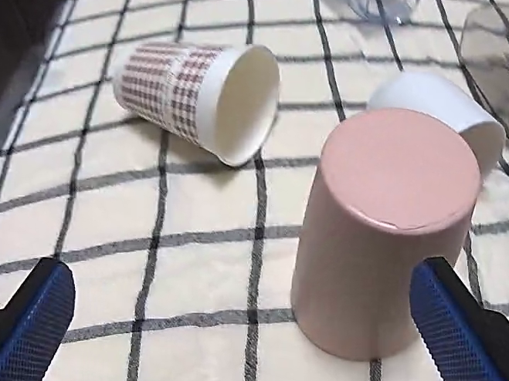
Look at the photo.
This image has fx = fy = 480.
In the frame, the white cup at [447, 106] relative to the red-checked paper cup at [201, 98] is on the right.
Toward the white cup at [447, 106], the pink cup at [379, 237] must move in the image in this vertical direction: up.
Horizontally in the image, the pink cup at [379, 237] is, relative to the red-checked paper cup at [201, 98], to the right.
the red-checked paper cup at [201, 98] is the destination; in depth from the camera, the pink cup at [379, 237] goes farther
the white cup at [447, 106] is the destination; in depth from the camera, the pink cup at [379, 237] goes farther
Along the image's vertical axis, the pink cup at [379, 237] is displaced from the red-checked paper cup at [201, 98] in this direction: down.
